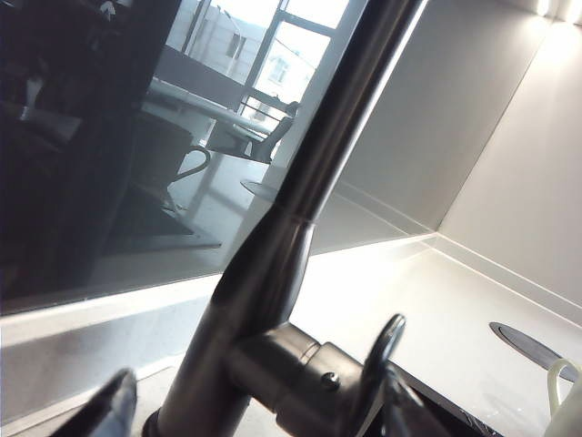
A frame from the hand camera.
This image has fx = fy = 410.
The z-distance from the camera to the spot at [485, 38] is 695 mm.
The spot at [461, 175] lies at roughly 1134 mm from the camera.
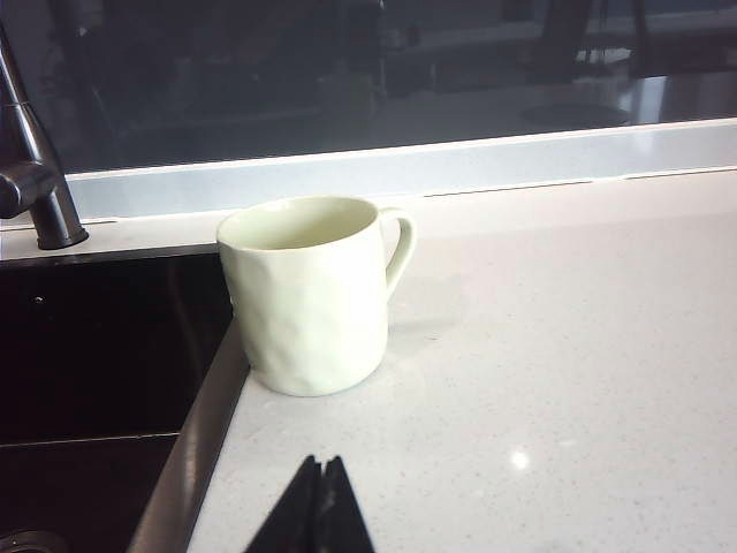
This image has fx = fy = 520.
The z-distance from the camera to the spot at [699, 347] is 305 mm.
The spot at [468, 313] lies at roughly 360 mm from the camera.
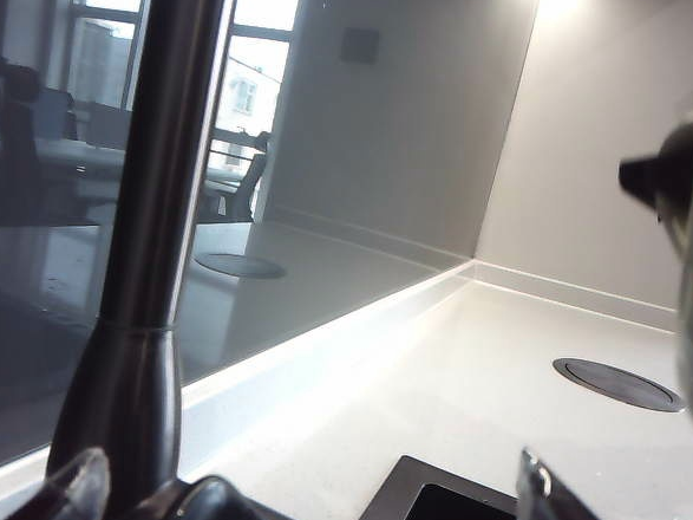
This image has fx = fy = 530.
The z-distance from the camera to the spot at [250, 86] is 357 mm.
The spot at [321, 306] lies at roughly 546 mm from the camera.
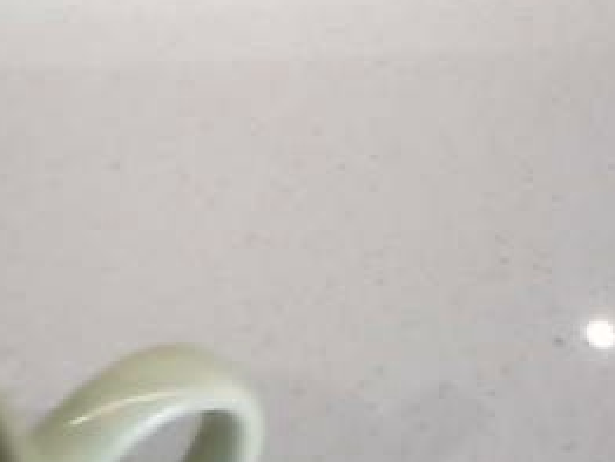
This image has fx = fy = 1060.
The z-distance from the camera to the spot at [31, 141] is 333 mm.
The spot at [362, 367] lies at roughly 264 mm from the camera.
